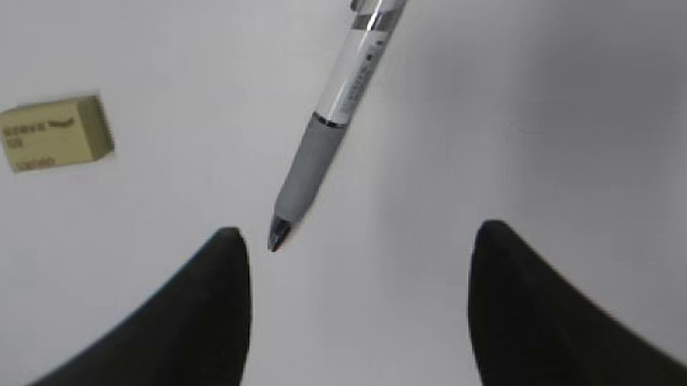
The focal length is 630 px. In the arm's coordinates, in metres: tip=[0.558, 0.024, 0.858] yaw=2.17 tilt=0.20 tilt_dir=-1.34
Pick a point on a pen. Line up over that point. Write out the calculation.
Pen: at (357, 81)
Going straight down, the gripper lands at: (408, 120)
Offset right in the image ≈ -0.016 m
Offset up in the image ≈ 0.013 m
Image right, in the arm's axes = (cos(yaw), sin(yaw)) = (cos(2.17), sin(2.17)) = (-0.564, 0.826)
Image up, in the arm's axes = (-sin(yaw), cos(yaw)) = (-0.826, -0.564)
Move = offset right × image right + offset up × image up = -0.016 × (-0.564, 0.826) + 0.013 × (-0.826, -0.564) = (-0.002, -0.021) m
New position = tip + move = (0.558, 0.024) + (-0.002, -0.021) = (0.556, 0.003) m
Length of the move = √((-0.002)² + (-0.021)²) = 0.021 m
Lined up before the move (within 0.02 m)? 0.021 ≥ 0.02, so no
